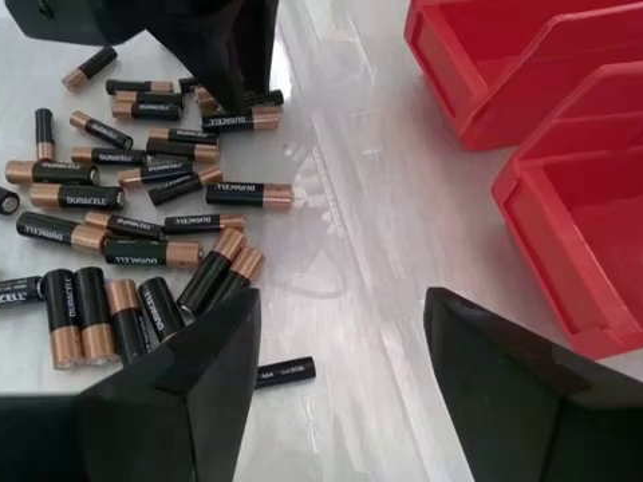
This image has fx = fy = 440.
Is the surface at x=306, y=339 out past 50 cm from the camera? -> No.
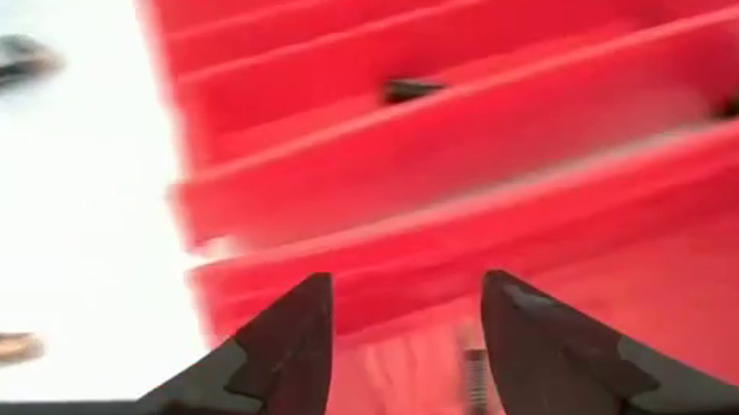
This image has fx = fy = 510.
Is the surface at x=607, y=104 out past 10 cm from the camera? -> Yes.
